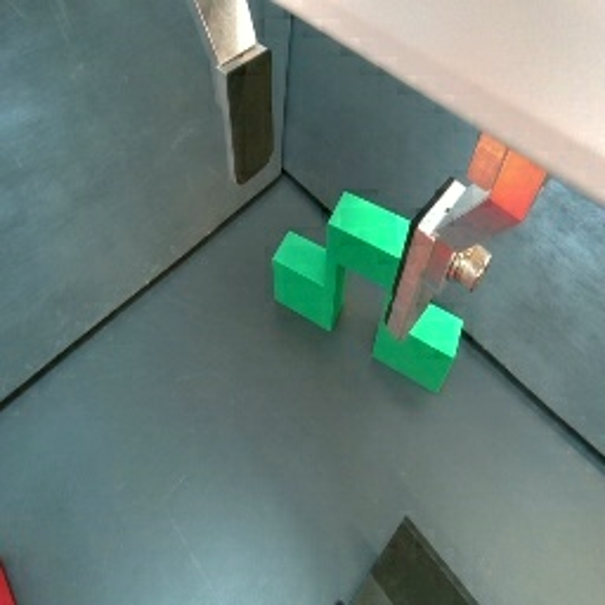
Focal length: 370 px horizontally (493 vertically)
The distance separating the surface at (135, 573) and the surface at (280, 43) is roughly 41 centimetres.
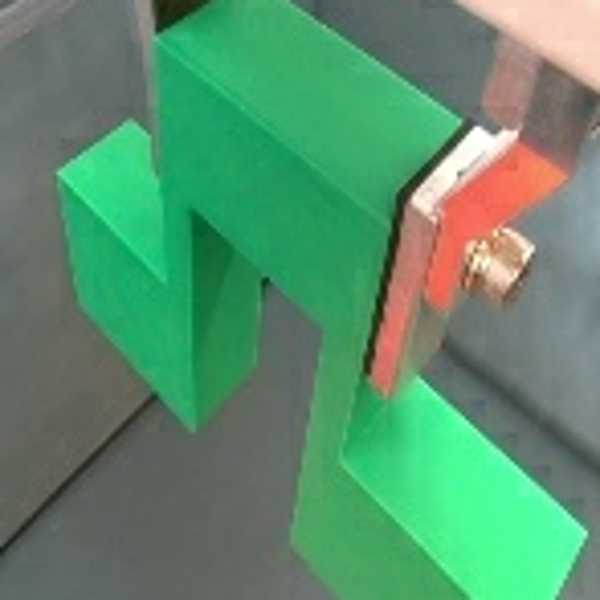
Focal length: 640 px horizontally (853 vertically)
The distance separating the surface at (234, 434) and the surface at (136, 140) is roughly 27 centimetres.
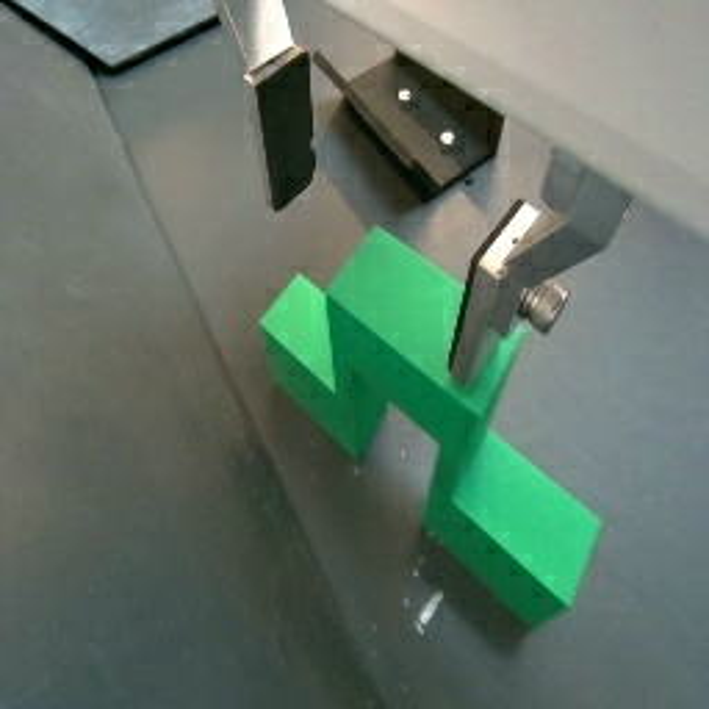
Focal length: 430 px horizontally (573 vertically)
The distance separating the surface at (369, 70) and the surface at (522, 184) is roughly 15 centimetres.
